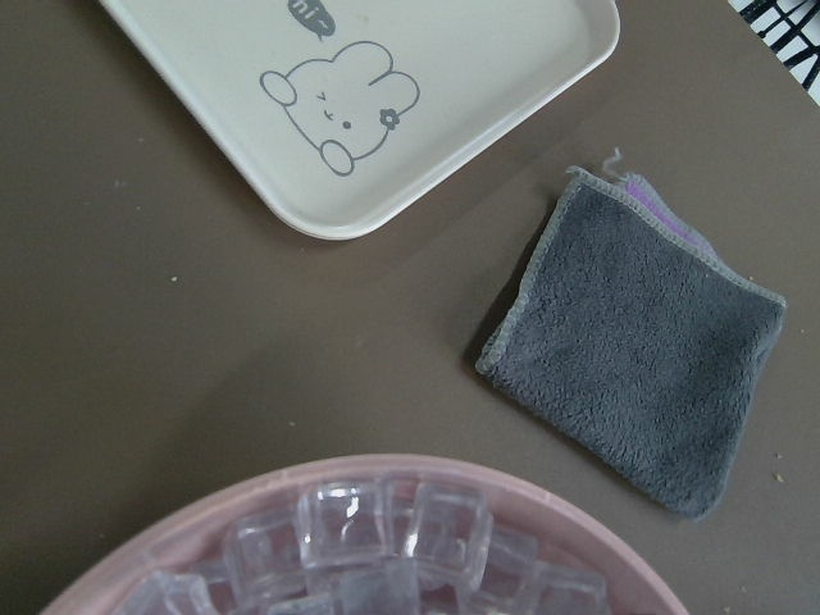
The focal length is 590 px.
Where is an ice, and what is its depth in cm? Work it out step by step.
Position in the image: (342, 528)
Edges: (298, 527), (383, 520)
Span in pixels = √((383 - 298)² + (527 - 520)²) = 85 px
Actual span ≈ 2.4 cm
Distance from the camera = focal length × actual span / span in pixels = 590 × 2.4 / 85 = 16.7 cm
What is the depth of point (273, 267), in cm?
25.0
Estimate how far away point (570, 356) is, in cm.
26.2
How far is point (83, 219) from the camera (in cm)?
23.5
